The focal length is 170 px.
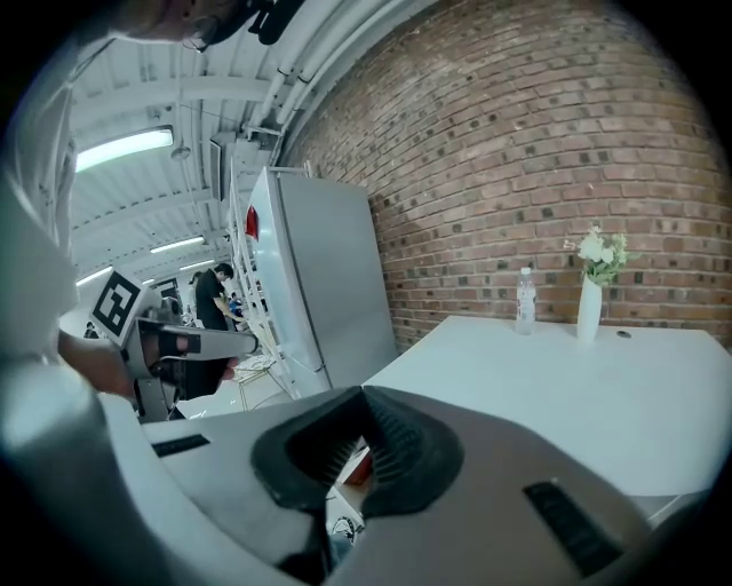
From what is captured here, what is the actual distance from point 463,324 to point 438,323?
18.9cm

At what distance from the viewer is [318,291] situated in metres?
0.69

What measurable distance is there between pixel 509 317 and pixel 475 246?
33.0 centimetres

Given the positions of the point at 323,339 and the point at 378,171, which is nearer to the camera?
the point at 323,339

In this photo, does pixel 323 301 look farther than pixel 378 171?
No

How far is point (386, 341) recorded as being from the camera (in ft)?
3.25

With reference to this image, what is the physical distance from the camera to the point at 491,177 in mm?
494

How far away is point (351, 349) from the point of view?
2.677ft

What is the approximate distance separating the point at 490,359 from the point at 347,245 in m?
0.72

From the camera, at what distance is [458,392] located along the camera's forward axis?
1.168ft

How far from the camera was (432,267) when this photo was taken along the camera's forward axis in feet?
2.62

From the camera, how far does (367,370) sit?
891mm

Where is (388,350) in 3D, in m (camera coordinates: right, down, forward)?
(0.138, 0.312, 1.010)

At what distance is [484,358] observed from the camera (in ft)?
1.44

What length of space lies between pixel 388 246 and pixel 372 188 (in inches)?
14.24

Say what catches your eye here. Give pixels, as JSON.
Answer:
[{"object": "water bottle", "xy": [525, 301]}]

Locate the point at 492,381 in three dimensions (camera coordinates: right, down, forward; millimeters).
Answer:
(313, 204, 347)
